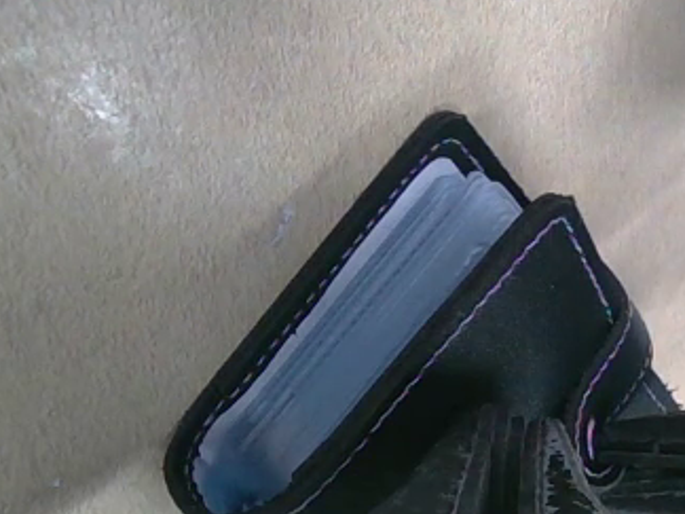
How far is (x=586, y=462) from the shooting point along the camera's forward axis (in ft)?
0.528

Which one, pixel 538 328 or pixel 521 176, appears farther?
pixel 521 176

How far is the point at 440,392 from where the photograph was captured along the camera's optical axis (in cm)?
13.6

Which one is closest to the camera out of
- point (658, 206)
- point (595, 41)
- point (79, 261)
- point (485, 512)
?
point (485, 512)

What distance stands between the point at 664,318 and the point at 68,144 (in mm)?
166

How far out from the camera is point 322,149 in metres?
0.141

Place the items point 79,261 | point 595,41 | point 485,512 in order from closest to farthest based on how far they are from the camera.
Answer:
point 485,512, point 79,261, point 595,41

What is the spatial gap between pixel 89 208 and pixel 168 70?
0.065ft

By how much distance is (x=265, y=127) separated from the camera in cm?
13.4

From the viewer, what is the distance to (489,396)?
0.144m

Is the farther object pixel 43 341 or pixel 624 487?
pixel 624 487

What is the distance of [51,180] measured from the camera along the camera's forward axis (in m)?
0.119

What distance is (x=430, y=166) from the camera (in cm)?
15.0

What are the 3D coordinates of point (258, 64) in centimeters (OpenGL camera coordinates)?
(-1.0, 2.6, -12.9)

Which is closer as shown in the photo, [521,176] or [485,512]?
[485,512]

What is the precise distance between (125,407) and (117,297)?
0.018 m

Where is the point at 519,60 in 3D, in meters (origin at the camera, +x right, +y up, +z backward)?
(0.031, 0.035, -0.158)

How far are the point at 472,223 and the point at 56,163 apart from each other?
0.067 metres

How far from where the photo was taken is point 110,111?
0.394 ft

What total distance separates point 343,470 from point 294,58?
0.190 ft

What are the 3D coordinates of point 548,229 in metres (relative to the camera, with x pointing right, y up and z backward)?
(0.031, 0.004, -0.135)

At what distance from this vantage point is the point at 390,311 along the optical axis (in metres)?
0.155
